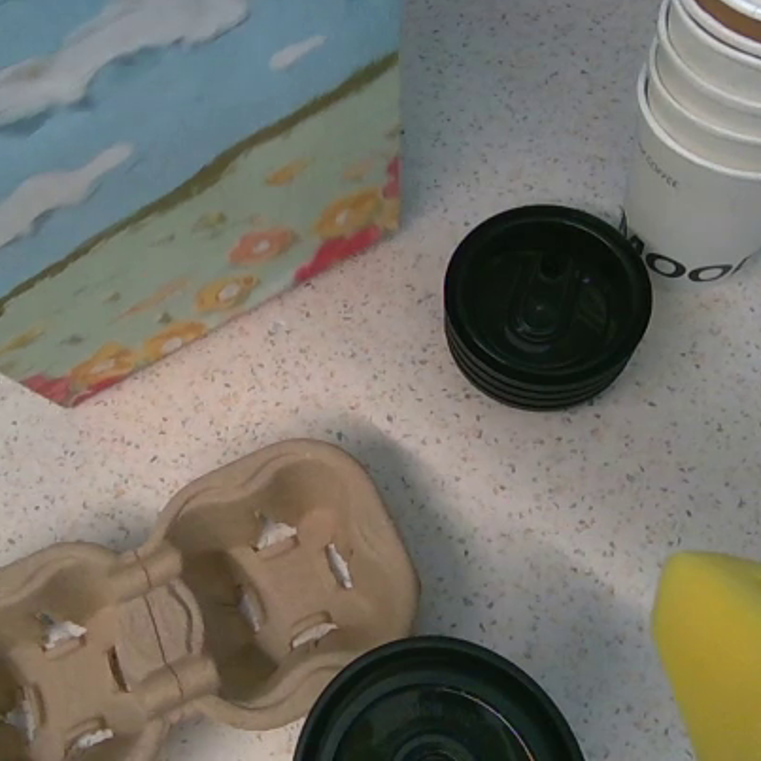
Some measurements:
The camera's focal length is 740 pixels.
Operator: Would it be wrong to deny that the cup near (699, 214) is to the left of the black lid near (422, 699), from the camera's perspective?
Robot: No.
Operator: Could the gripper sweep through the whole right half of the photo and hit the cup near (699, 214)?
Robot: Yes.
